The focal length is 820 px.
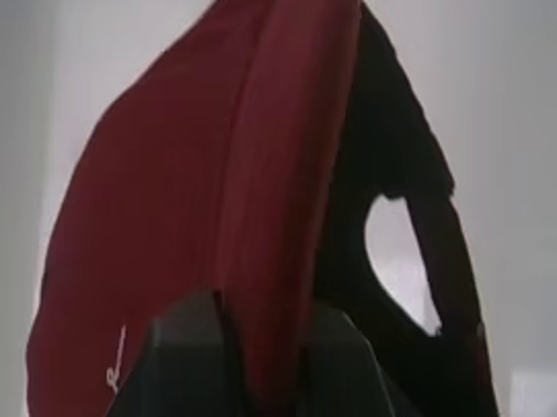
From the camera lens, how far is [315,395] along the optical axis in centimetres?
7.3

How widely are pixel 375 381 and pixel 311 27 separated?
0.042 meters

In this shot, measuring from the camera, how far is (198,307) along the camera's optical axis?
82mm

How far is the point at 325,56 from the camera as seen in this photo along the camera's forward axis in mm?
90

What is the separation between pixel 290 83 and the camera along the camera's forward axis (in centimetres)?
9.2

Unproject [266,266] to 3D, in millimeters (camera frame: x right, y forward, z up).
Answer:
(-1, 81, -6)

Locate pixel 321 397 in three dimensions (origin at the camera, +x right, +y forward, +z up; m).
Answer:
(0.004, 0.073, -0.017)

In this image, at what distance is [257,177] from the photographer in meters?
0.090

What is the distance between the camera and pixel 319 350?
78mm

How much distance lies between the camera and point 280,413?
7.4 cm

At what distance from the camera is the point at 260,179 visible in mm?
89

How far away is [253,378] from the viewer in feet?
0.248

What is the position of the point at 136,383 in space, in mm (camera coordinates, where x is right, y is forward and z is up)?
(-13, 71, -16)
